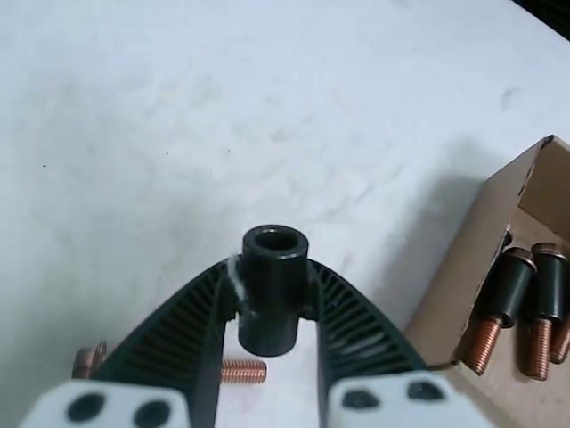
[request] What's the depth of the short black cylindrical sleeve located at x=271, y=307 in this frame in mm?
[reply] Looks like 125 mm.
[request] Tell me the distance from the camera to the copper threaded bolt located at x=242, y=371. Report lengths in mm.
[reply] It's about 180 mm away.
[request] Does the white table located at x=179, y=133 sit beyond the 600 mm mark from the camera? Write 1 for yes and 0 for no.
[reply] 0
[request] How far back from the lens is point x=409, y=411 in mm?
[reply] About 73 mm.
[request] distance from the short black cylindrical sleeve located at x=271, y=307 to the white table located at x=179, y=133 in mm?
[reply] I'd say 148 mm.
[request] Check which of point x=474, y=327 and point x=169, y=325 is farther from the camera.
[reply] Point x=474, y=327 is the farther one.
